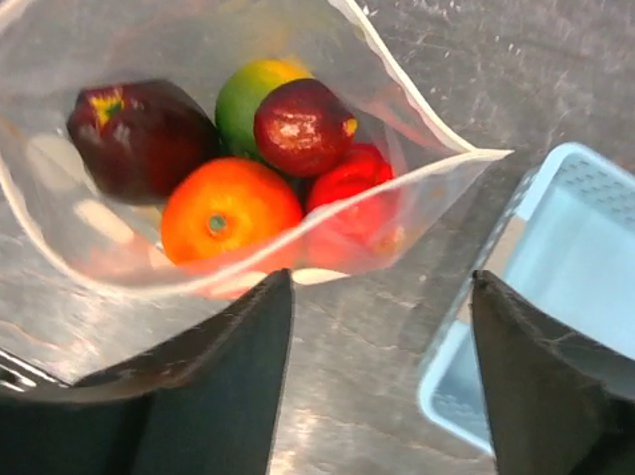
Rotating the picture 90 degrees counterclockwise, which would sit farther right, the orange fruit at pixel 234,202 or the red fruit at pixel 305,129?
the orange fruit
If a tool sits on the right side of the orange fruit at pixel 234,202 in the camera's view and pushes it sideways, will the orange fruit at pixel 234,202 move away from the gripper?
yes
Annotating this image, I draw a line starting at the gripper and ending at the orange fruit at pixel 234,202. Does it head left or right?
left
